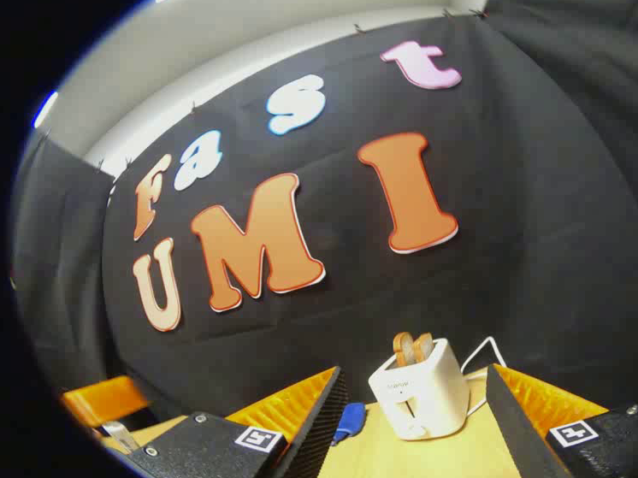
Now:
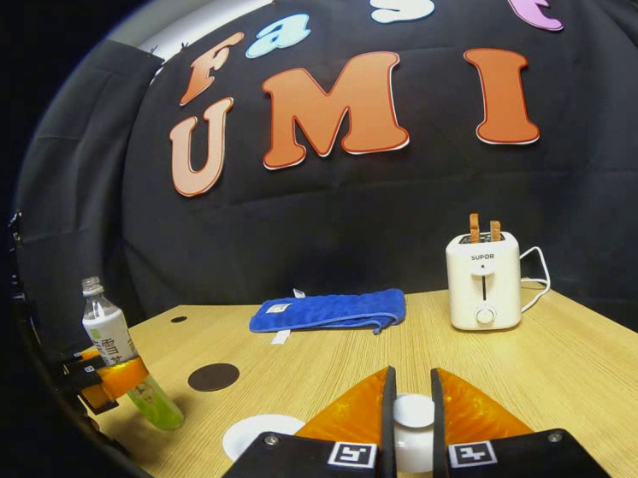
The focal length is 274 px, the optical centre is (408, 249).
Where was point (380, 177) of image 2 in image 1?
[311, 306]
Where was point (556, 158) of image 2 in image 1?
[487, 236]
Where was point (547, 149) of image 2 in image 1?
[473, 234]
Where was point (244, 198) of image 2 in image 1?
[206, 334]
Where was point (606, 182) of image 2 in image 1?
[543, 249]
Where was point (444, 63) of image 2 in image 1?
[342, 171]
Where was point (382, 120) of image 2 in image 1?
[296, 255]
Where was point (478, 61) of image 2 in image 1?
[373, 158]
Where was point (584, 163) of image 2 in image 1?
[516, 235]
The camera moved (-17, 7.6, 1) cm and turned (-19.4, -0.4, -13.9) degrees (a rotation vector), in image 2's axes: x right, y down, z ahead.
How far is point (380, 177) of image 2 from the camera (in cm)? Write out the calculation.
Match in image 1: (311, 306)
Lens distortion: too large to triangulate
Estimated depth ≈ 62.6 cm
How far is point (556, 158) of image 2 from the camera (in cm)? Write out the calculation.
Match in image 1: (487, 236)
Lens distortion: too large to triangulate
Estimated depth ≈ 59.1 cm
